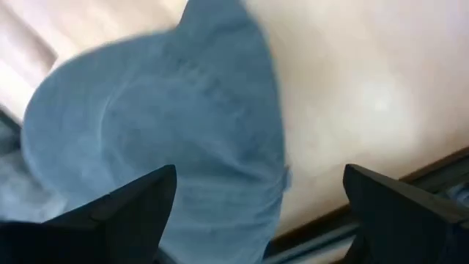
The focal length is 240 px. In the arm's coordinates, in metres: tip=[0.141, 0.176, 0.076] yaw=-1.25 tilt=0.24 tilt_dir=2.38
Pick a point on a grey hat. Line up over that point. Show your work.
Grey hat: at (163, 100)
Where the gripper would land: (272, 114)
Error right in the image ≈ -0.082 m
Error up in the image ≈ 0.007 m
Image right, in the arm's axes = (cos(yaw), sin(yaw)) = (cos(-1.25), sin(-1.25)) = (0.315, -0.949)
Image up, in the arm's axes = (-sin(yaw), cos(yaw)) = (0.949, 0.315)
Move = error right * image right + error up * image up = -0.082 * (0.315, -0.949) + 0.007 * (0.949, 0.315) = (-0.019, 0.080) m
Goal = tip + move = (0.141, 0.176) + (-0.019, 0.080) = (0.122, 0.256) m
Length of the move = sqrt((-0.019)^2 + 0.080^2) = 0.082 m
Lined up before moving (within 0.02 m)? 0.082 >= 0.02, so no
